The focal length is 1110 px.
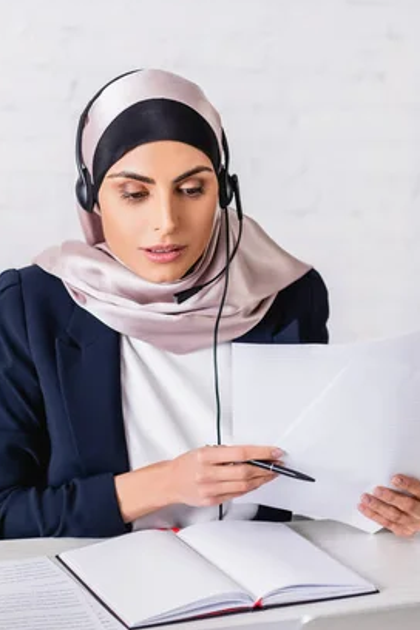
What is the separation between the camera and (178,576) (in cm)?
115

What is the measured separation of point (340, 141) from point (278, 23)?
29cm

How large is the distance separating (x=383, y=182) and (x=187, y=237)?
1232 mm

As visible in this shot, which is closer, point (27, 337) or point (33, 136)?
point (27, 337)

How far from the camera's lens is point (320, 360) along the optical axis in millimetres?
1222

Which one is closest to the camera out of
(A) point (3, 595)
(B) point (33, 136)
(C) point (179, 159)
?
(A) point (3, 595)

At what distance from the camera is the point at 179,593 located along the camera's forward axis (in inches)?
43.7

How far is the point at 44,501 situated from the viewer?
139 centimetres

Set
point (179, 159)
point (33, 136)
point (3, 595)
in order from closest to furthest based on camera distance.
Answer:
point (3, 595), point (179, 159), point (33, 136)

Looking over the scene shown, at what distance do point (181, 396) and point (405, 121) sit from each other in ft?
4.20

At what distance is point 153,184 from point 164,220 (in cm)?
5

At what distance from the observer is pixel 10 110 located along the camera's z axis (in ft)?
7.61

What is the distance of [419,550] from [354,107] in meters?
1.43

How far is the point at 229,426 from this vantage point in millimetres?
1537

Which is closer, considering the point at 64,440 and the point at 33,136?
the point at 64,440

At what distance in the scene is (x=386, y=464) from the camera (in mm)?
1292

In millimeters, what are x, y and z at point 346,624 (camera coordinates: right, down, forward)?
(98, 221, 785)

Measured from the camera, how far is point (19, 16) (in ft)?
7.55

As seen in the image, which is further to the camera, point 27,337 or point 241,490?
point 27,337

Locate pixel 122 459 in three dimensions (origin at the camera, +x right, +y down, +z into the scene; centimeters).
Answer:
(-12, 19, 149)

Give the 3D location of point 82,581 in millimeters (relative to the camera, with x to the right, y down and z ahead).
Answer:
(-134, 280, 1154)

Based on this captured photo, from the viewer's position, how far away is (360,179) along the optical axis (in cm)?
257

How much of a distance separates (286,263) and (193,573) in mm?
630
